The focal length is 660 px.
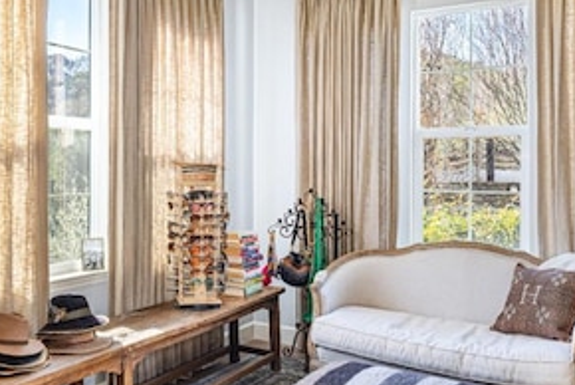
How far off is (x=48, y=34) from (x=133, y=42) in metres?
0.51

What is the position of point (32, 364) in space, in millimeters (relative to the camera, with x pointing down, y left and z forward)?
(641, 957, 2414)

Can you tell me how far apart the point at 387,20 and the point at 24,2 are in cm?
232

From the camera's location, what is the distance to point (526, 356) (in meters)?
3.08

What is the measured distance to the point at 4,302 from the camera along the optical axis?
2729mm

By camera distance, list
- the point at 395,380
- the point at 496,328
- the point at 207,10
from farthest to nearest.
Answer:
the point at 207,10, the point at 496,328, the point at 395,380

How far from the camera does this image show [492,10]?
4.11 meters

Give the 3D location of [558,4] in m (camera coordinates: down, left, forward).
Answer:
(-1.04, -1.48, 3.79)

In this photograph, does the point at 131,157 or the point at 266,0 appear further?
the point at 266,0

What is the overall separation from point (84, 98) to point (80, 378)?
1.51 metres

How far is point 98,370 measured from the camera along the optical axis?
266 centimetres

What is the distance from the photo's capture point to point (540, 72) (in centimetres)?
387

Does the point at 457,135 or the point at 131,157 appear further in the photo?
the point at 457,135

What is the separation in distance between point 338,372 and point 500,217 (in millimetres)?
1727

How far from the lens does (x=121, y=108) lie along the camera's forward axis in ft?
11.3

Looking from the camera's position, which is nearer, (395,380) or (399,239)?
(395,380)

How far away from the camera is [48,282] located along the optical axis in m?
2.97

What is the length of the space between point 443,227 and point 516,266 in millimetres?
669

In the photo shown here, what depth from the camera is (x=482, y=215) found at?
165 inches

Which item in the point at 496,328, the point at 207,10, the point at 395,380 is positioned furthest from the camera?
the point at 207,10

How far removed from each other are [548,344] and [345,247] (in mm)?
1468

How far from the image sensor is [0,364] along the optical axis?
7.76 ft

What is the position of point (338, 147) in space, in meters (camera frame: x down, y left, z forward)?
(-0.30, -0.32, 4.41)
